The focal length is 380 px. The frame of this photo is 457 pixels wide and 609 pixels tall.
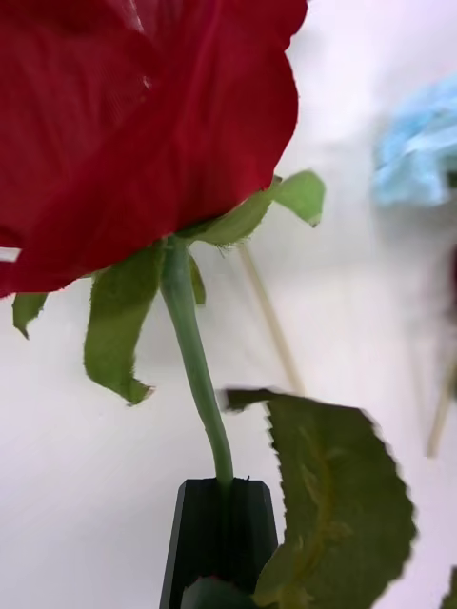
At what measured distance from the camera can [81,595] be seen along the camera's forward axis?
196 millimetres

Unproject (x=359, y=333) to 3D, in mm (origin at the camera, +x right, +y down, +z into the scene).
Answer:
(93, 20, 261)

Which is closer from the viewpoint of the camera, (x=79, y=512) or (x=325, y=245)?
(x=79, y=512)

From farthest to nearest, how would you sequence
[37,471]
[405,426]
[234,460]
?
[405,426] > [234,460] > [37,471]

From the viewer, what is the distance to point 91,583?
0.650 ft

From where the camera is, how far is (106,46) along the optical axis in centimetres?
16.9

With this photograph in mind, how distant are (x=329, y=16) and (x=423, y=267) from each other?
0.18 m

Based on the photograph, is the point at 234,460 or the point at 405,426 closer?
the point at 234,460

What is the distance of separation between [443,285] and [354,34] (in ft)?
0.63

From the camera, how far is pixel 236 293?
0.728ft

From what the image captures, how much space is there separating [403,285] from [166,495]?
21.5cm

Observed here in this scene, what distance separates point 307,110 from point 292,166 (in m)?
0.04

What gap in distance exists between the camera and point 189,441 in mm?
215

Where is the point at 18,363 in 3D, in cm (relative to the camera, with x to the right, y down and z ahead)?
(-10.0, 2.8, 17.8)

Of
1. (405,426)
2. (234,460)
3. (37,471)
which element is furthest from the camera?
(405,426)

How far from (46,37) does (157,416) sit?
189mm

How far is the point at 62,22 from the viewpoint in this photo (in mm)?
163

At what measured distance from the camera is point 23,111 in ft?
0.51

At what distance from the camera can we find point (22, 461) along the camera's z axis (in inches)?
7.14

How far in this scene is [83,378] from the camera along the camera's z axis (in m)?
0.19

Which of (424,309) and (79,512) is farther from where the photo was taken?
(424,309)

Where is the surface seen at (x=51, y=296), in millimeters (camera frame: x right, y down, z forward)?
(-86, -4, 182)

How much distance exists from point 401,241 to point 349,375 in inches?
4.15
